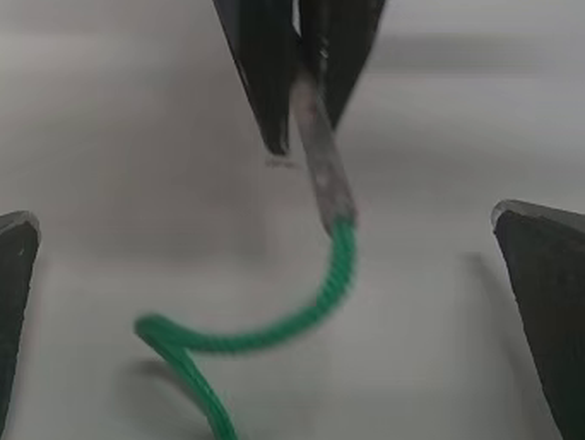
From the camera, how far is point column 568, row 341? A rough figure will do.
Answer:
0.09 m
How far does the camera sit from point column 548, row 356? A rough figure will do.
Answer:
0.09 m
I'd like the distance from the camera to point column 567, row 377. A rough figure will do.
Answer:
0.09 m
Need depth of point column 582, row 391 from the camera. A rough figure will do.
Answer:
0.08 m
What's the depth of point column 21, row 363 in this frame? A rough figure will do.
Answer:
0.09 m
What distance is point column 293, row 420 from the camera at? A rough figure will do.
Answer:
0.10 m
